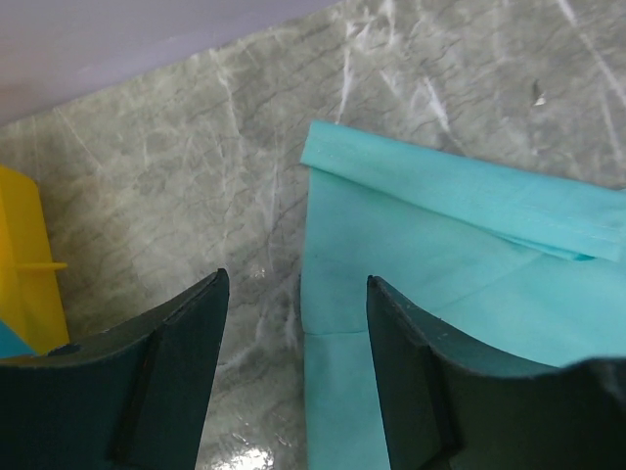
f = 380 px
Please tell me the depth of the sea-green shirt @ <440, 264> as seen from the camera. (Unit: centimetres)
approx. 20.4 cm
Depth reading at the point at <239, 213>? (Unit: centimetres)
approx. 19.9 cm
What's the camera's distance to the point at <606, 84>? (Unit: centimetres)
approx. 21.9 cm
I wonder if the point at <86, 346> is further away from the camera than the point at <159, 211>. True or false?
false
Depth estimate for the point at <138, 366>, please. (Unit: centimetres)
approx. 7.4 cm
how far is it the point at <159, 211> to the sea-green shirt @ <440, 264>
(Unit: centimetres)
approx. 15.0 cm
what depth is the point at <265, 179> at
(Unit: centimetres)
approx. 20.1 cm
